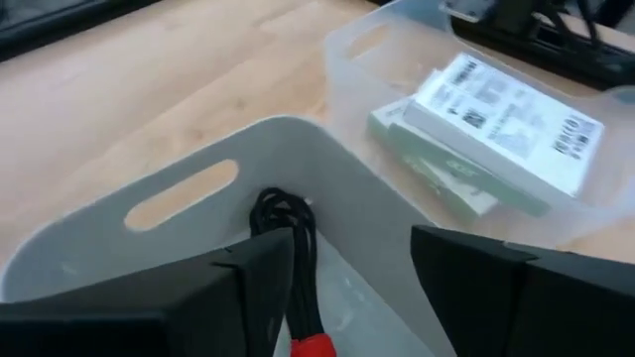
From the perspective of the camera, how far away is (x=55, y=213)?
227 mm

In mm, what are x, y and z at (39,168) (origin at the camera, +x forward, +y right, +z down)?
(250, -221, -11)

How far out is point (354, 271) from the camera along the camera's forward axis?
0.23 m

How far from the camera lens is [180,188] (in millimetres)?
256

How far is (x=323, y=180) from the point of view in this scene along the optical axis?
0.720ft

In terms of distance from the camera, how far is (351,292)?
0.22 meters

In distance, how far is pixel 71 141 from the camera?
271 millimetres

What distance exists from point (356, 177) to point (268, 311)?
0.13 meters

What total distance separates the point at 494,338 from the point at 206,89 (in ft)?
1.12

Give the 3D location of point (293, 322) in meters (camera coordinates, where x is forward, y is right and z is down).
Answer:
(0.190, -0.016, 0.084)

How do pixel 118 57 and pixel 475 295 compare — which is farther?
pixel 118 57

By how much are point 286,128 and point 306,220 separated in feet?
0.22

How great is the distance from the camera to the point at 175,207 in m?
0.24

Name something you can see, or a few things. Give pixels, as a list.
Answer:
- coiled black cable (305, 266)

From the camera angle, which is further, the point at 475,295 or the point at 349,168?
the point at 349,168

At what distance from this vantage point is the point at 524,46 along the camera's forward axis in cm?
39.1

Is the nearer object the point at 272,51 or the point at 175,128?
the point at 175,128

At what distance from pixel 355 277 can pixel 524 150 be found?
156 mm
